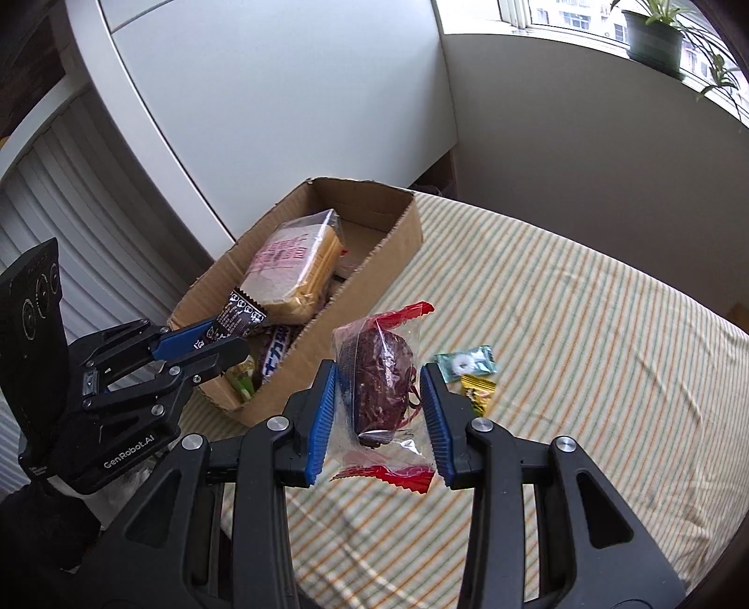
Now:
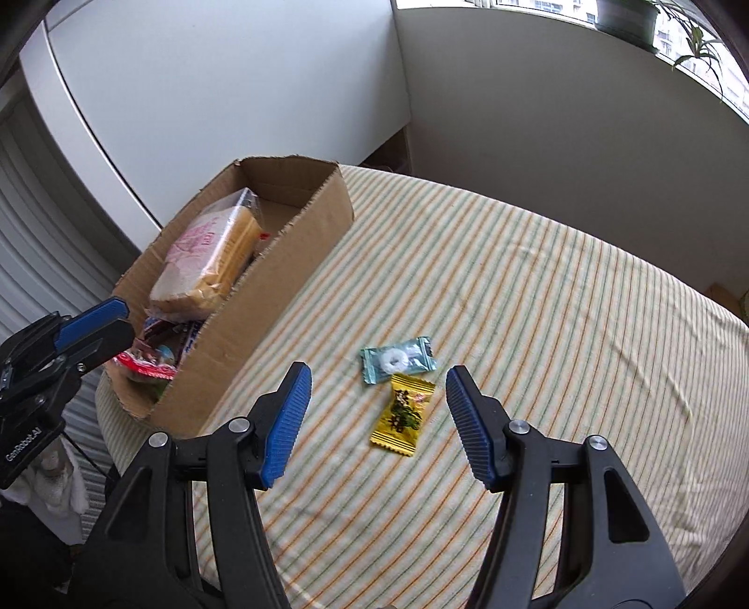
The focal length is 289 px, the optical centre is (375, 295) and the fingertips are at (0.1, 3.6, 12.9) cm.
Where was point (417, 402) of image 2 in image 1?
[482, 398]
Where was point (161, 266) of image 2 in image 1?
[237, 272]
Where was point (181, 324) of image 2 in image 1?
[265, 327]
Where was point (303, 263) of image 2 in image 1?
[384, 279]
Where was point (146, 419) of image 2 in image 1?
[236, 411]
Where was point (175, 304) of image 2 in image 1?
[267, 309]
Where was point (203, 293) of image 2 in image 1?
[299, 301]
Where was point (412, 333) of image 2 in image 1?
[477, 342]
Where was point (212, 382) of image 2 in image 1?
[301, 379]
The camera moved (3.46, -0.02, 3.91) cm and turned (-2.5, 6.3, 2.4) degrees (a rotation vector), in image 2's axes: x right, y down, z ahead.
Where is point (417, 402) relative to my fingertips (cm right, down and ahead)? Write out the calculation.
Match in image 1: (482, 398)
Lens distortion: too large to triangulate
Depth by eye ≈ 16.8 cm
Right of the camera ≈ 2.6 cm
Down from the camera ≈ 6.6 cm
Offset = (right, down, depth) - fingertips = (2.6, 6.6, 16.8) - (0.1, 3.6, 12.9) = (2.5, 3.0, 3.9) cm
If I closed now, would that point be between the fingertips? no
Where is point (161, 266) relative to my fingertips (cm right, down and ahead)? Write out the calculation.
Match in image 1: (237, 272)
Lens distortion: too large to triangulate
Depth by eye ≈ 24.6 cm
Right of the camera ≈ -23.0 cm
Down from the camera ≈ -3.2 cm
Offset = (right, down, depth) - fingertips = (-23.0, -3.2, 24.6) - (0.1, 3.6, 12.9) = (-23.1, -6.8, 11.7) cm
If I closed now, would that point be between the fingertips? no
